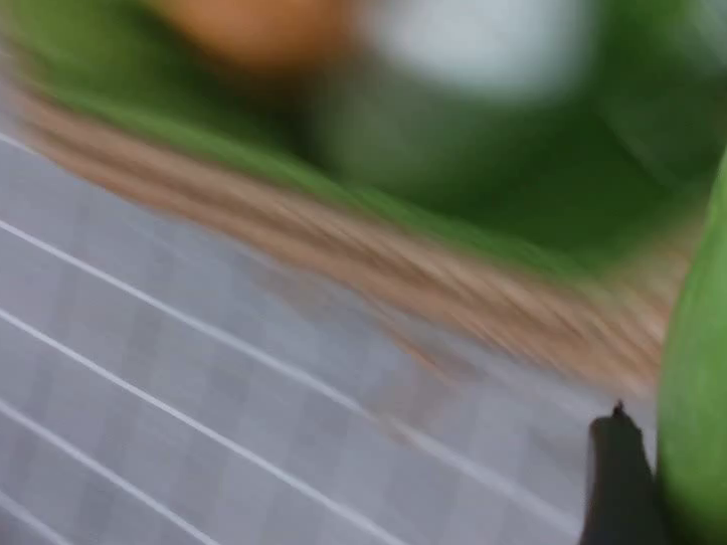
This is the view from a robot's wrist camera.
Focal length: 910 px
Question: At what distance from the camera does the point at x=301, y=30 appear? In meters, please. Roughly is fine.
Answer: 0.31 meters.

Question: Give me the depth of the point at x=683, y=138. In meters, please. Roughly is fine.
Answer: 0.30 meters.

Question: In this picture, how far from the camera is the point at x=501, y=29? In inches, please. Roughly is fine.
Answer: 12 inches.

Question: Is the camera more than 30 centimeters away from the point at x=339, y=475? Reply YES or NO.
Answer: YES.

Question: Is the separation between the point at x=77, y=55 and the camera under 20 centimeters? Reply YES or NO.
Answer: NO.

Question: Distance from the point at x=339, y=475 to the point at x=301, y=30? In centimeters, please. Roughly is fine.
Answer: 19 centimeters.

